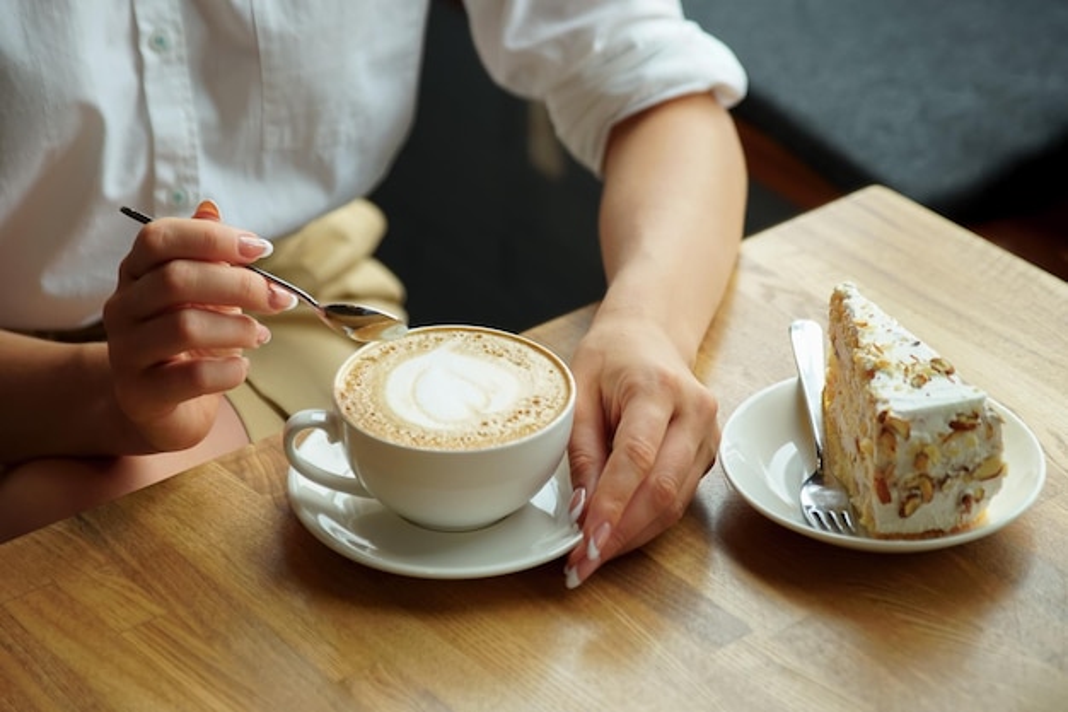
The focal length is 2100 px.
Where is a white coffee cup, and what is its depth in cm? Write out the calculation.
Location: (444, 426)
Opposite edges: (284, 443), (574, 408)
Size in pixels = sqrt((574 - 284)**2 + (443 - 408)**2) = 292 px
True size ~ 12.8 cm
Distance = focal length * true size / size in pixels = 2100 * 12.8 / 292 = 92.1 cm
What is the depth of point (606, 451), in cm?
98.7
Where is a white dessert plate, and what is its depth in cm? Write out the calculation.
Location: (792, 455)
Opposite edges: (720, 451), (1034, 496)
Size in pixels = sqrt((1034 - 720)**2 + (496 - 451)**2) = 317 px
True size ~ 14.8 cm
Distance = focal length * true size / size in pixels = 2100 * 14.8 / 317 = 98.0 cm
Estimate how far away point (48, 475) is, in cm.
107.5
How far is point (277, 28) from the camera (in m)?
1.226
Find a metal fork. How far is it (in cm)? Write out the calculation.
Location: (814, 487)
Opposite edges: (804, 320), (831, 531)
Size in pixels = sqrt((831 - 804)**2 + (531 - 320)**2) = 213 px
True size ~ 9.8 cm
Distance = focal length * true size / size in pixels = 2100 * 9.8 / 213 = 96.6 cm
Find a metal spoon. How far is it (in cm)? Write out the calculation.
Location: (331, 313)
Opposite edges: (123, 210), (400, 337)
Size in pixels = sqrt((400 - 123)**2 + (337 - 210)**2) = 305 px
True size ~ 14.3 cm
Distance = focal length * true size / size in pixels = 2100 * 14.3 / 305 = 98.5 cm
